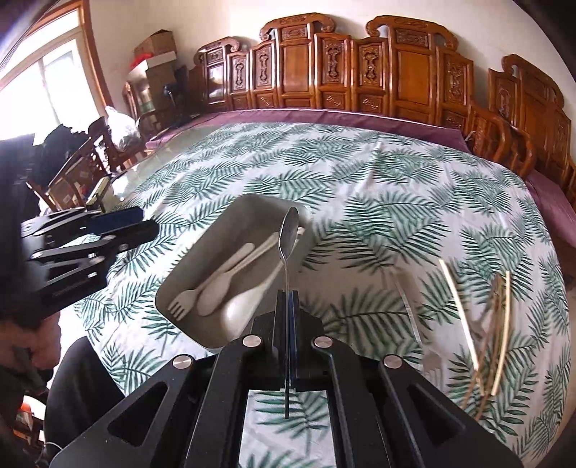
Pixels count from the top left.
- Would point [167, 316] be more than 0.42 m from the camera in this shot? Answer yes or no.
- No
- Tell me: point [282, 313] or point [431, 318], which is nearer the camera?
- Point [282, 313]
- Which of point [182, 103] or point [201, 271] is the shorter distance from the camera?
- Point [201, 271]
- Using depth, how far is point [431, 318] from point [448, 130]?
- 1.101 m
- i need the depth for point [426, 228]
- 0.297 m
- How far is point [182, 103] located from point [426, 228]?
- 1.956 m
